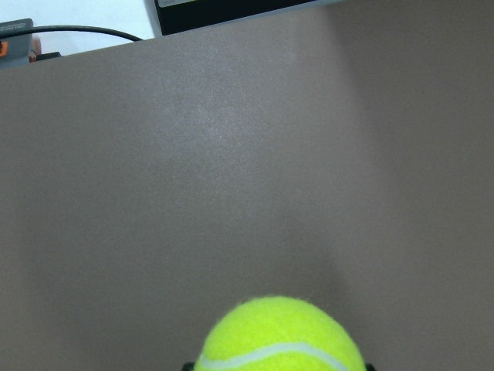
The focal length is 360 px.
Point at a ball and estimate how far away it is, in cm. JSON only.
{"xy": [273, 332], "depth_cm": 13.5}
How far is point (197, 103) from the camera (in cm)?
20.7
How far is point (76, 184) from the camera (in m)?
0.191
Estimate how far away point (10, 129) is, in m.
0.196
